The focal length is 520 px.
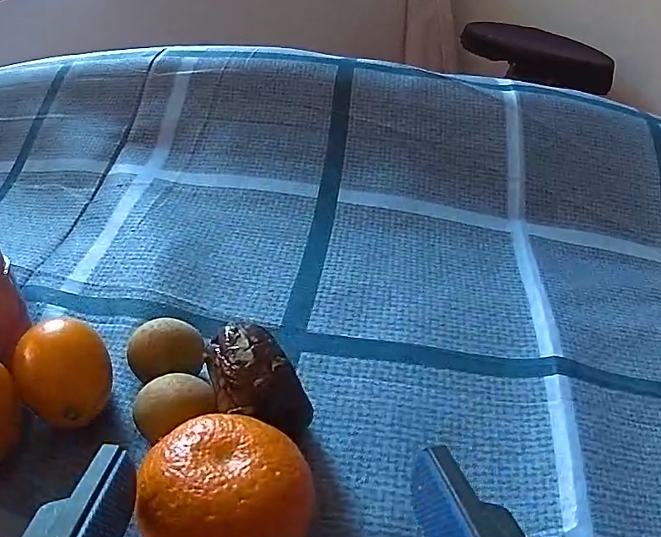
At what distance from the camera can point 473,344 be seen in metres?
0.198

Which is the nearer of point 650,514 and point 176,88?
point 650,514

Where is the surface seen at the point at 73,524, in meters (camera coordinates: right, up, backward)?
(-0.044, -0.045, -0.074)

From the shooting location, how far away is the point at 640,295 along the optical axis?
236 mm

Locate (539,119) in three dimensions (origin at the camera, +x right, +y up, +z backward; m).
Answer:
(0.128, 0.092, -0.289)

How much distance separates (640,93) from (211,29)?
1.758 metres

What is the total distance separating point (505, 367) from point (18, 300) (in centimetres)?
18.9

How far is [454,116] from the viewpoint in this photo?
0.293 metres

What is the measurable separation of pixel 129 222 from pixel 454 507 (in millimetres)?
214

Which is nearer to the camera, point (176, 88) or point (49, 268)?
point (49, 268)

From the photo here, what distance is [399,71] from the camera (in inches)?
12.27

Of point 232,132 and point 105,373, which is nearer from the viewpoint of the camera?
point 105,373

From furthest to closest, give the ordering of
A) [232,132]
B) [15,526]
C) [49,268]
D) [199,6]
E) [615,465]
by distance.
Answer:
[199,6] > [232,132] > [49,268] > [615,465] > [15,526]

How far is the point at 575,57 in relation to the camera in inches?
62.24

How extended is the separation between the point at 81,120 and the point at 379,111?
194mm

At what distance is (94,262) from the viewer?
0.749 ft

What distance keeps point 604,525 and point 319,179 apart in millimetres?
218

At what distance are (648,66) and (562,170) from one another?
212.2 cm

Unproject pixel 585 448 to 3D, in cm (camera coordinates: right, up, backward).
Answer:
(9.0, -5.9, -15.6)

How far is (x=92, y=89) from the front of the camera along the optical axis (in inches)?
12.59

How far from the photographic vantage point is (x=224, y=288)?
0.220 meters

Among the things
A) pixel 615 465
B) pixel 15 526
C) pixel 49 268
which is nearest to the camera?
pixel 15 526

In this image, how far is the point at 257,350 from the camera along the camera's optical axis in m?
0.145
